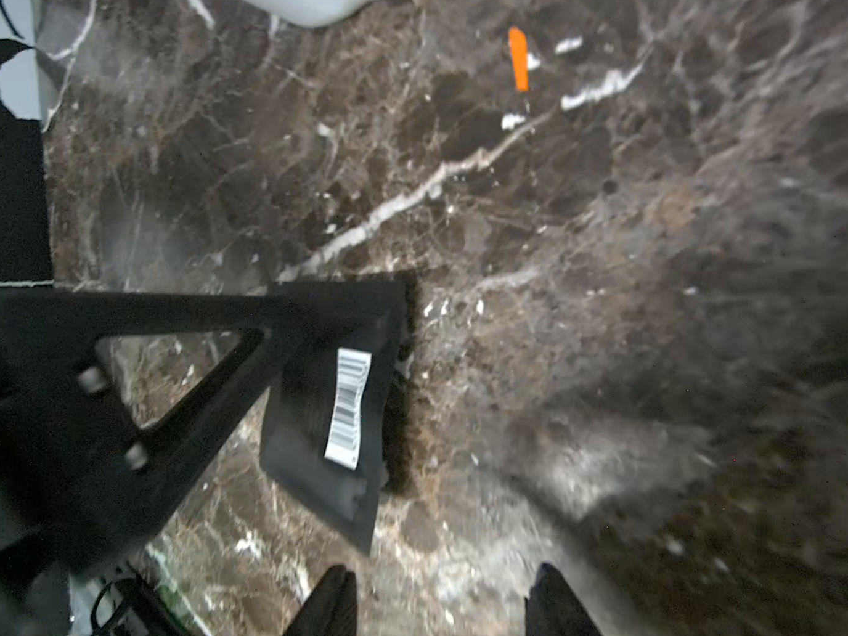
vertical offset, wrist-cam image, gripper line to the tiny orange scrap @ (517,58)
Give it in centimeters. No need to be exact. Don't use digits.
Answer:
ten centimetres up
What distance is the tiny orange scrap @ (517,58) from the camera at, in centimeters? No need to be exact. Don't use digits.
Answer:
eleven centimetres
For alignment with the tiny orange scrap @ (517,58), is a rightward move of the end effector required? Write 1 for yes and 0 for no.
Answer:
1
